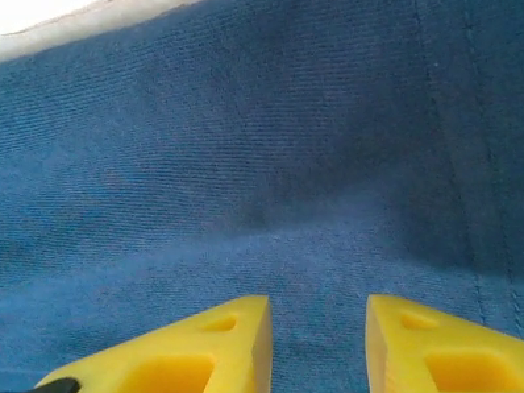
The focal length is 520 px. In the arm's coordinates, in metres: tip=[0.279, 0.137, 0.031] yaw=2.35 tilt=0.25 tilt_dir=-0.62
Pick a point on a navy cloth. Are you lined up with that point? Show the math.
Navy cloth: at (415, 118)
Going straight down, the gripper lands at: (336, 256)
Error right in the image: about 0.014 m
Error up in the image: about 0.038 m
Image right, in the arm's axes = (cos(yaw), sin(yaw)) = (cos(2.35), sin(2.35)) = (-0.703, 0.711)
Image up, in the arm's axes = (-sin(yaw), cos(yaw)) = (-0.711, -0.703)
Move = error right * image right + error up * image up = 0.014 * (-0.703, 0.711) + 0.038 * (-0.711, -0.703) = (-0.037, -0.017) m
New position = tip + move = (0.279, 0.137) + (-0.037, -0.017) = (0.242, 0.120) m
Distance to move = sqrt((-0.037)^2 + (-0.017)^2) = 0.041 m
Lined up (within 0.02 m)? 0.041 >= 0.02, so no
